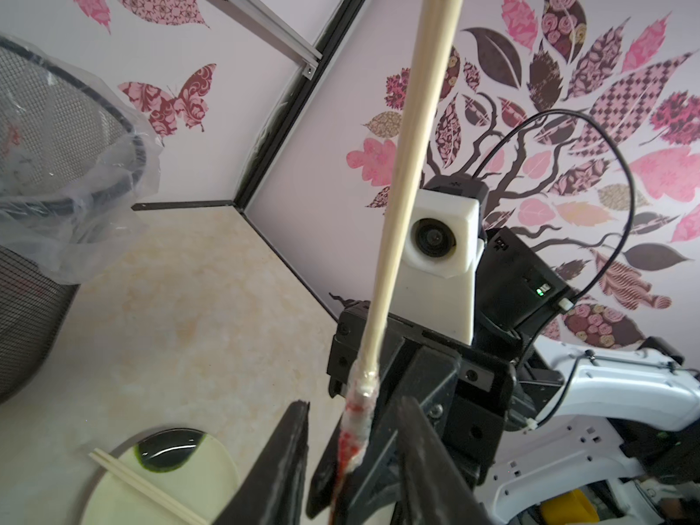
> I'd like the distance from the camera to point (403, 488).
7.7 cm
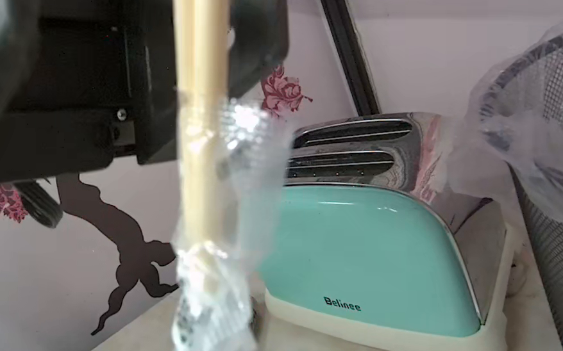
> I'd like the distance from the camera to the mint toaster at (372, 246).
44.6 cm
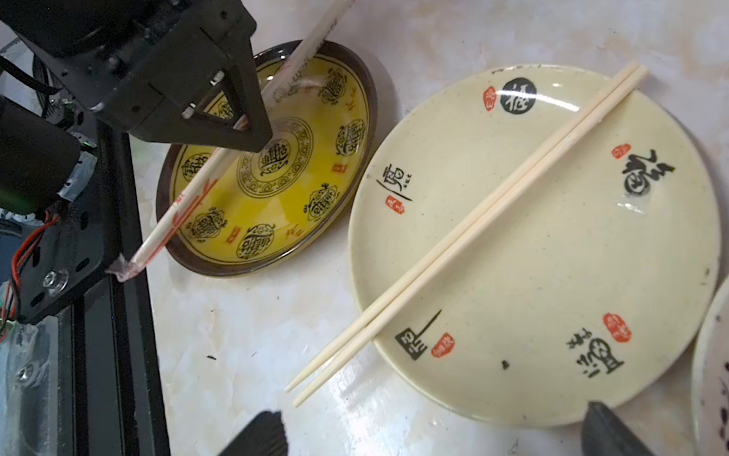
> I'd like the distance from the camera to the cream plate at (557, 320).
15.7 cm
